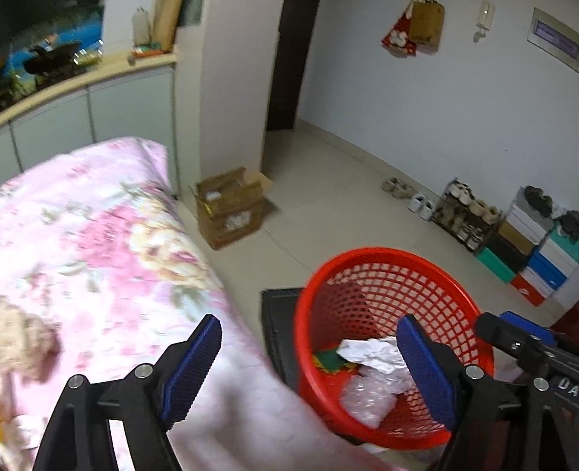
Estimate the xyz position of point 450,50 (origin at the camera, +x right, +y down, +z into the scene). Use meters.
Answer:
(0.983, -1.207, 1.121)

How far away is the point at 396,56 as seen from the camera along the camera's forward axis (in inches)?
55.93

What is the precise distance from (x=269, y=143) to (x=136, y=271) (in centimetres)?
198.5

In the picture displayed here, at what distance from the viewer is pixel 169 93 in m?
0.929

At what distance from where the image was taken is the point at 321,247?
48.20 inches

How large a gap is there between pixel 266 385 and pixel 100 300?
0.452ft

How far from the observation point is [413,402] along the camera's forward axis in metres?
0.247

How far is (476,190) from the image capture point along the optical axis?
141.1 centimetres

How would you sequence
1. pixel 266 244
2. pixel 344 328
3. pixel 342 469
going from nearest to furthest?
pixel 342 469 → pixel 344 328 → pixel 266 244

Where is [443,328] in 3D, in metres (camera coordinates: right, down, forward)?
(0.181, 0.108, 0.257)

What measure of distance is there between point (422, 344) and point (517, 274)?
171.8cm

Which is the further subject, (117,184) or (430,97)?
(430,97)

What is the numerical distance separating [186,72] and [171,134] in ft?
1.111

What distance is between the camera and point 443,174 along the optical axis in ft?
5.142

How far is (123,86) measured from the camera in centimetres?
76.3

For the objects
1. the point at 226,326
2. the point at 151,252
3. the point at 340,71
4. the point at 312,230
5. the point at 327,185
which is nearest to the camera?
the point at 226,326

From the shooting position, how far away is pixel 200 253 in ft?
0.772

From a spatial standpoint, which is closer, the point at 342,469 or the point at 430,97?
the point at 342,469

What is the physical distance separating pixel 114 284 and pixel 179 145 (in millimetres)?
1086

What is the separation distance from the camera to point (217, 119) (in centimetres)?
91.7

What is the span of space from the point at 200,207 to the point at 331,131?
155.1 centimetres

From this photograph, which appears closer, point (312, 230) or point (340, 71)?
point (312, 230)

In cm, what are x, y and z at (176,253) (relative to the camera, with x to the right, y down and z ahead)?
(-9.8, 1.5, 21.3)
